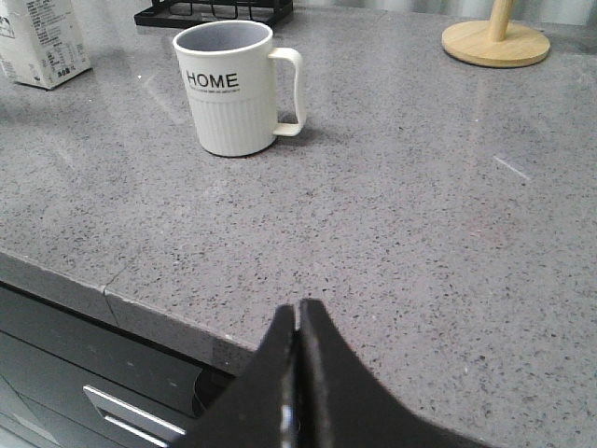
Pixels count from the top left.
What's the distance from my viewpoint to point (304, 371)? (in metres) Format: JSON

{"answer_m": 0.093}

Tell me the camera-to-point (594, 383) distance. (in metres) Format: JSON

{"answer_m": 0.236}

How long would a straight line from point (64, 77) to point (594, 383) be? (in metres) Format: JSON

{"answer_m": 0.597}

